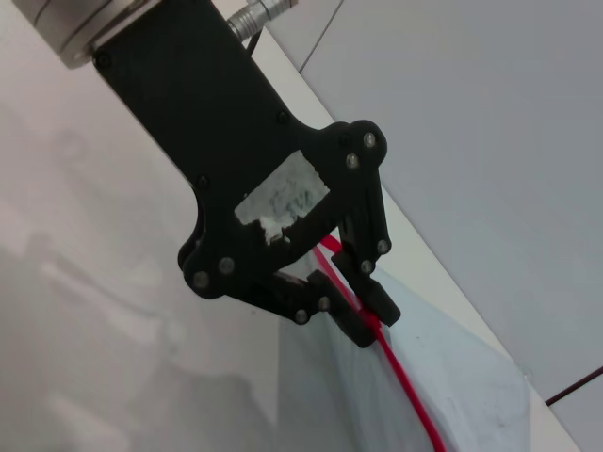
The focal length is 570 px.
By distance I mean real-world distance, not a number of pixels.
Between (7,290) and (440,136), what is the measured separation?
0.34 m

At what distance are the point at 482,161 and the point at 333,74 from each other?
7.38 inches

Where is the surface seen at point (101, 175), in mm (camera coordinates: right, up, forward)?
(-128, 32, 356)

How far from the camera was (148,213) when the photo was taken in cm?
35.5

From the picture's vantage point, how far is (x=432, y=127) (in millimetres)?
475

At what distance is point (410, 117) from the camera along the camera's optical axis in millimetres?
491

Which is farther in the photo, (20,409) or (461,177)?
(461,177)

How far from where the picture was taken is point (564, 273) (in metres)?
0.41

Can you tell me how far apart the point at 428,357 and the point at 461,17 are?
0.26 metres

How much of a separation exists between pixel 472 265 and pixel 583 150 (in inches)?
4.95

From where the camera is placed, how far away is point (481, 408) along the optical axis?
1.289 feet

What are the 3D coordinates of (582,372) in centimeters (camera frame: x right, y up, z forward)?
(19.4, -10.3, 40.7)

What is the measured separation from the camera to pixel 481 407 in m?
0.39

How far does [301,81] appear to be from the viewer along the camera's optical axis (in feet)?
1.92

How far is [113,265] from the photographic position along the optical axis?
31.7 centimetres

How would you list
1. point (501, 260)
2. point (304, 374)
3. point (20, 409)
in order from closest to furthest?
point (20, 409)
point (304, 374)
point (501, 260)

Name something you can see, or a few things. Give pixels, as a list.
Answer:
- strip [408,387]

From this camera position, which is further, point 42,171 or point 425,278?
point 425,278
